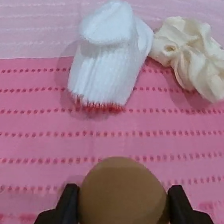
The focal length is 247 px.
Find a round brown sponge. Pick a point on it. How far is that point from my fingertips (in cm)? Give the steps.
Where the fingertips would meet: pixel (123, 184), depth ≈ 13.1 cm
Round brown sponge: pixel (122, 200), depth ≈ 10.4 cm
Forward = object depth − fingertip depth = 10.4 − 13.1 = -2.7 cm
Right of the fingertips ≈ -0.1 cm
Down from the fingertips ≈ 0.0 cm
Total distance = √(forward² + right² + down²) = √((-2.7)² + (-0.1)² + 0.0²) = 2.7 cm
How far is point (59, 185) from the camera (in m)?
0.164
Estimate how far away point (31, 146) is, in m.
0.172
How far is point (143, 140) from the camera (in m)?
0.185
